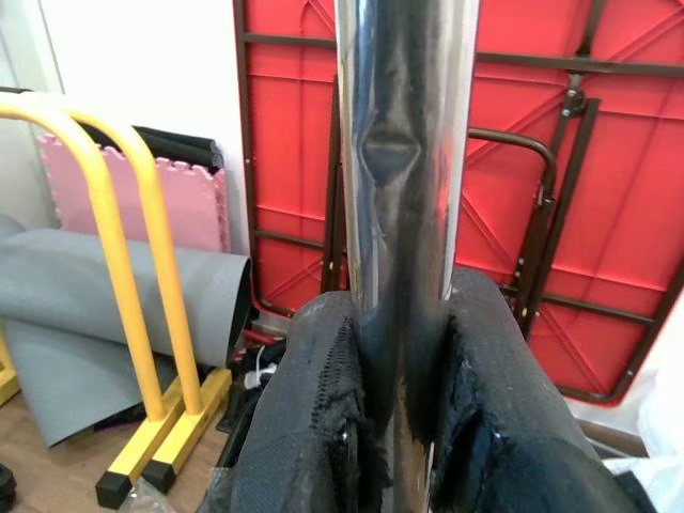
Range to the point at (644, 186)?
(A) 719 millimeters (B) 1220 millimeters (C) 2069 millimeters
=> A
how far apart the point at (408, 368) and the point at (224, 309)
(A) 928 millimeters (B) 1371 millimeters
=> A
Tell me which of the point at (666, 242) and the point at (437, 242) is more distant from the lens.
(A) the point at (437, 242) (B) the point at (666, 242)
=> B
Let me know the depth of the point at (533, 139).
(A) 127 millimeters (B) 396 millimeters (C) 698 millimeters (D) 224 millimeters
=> C
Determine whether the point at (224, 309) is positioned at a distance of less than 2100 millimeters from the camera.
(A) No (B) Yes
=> B
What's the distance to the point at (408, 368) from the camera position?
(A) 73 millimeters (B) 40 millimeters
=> A
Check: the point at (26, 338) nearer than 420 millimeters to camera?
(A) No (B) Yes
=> A
